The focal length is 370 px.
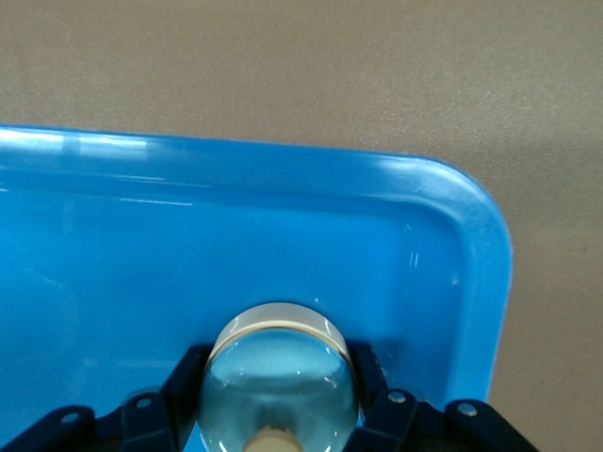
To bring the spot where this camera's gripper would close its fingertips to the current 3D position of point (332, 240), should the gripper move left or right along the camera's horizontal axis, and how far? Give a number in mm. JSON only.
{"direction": "right", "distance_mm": 22}

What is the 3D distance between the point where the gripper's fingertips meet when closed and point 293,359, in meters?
0.044

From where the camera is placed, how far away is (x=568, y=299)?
15.0 cm

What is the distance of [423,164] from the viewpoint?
0.349ft

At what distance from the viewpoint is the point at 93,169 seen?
107 millimetres

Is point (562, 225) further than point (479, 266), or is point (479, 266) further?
point (562, 225)

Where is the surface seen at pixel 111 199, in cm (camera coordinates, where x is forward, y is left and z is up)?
(14.0, 7.4, 1.1)

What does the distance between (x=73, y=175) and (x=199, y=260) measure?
0.175ft

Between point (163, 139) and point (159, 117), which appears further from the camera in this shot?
point (159, 117)

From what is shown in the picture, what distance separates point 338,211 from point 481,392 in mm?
80

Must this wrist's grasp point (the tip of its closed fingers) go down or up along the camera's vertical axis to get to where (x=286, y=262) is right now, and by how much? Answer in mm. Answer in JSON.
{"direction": "up", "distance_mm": 46}

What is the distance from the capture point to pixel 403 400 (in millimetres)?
109

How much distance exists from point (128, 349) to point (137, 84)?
0.107 m

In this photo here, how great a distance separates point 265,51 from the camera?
0.435 feet

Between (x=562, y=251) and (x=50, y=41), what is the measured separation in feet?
0.697

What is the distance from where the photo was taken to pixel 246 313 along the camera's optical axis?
5.75 inches

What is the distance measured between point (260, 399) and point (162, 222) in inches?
2.94

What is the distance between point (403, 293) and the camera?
0.476 feet

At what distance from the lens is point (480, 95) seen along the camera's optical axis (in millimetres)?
135

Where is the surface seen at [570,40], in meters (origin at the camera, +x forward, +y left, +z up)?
(0.131, -0.097, 0.068)

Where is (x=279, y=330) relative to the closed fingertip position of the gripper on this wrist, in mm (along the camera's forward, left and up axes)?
(-31, -2, 22)

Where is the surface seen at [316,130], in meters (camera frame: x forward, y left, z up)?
(0.138, -0.005, 0.037)

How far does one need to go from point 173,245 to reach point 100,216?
3.1 centimetres

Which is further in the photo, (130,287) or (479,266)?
(130,287)

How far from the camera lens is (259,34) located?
131mm
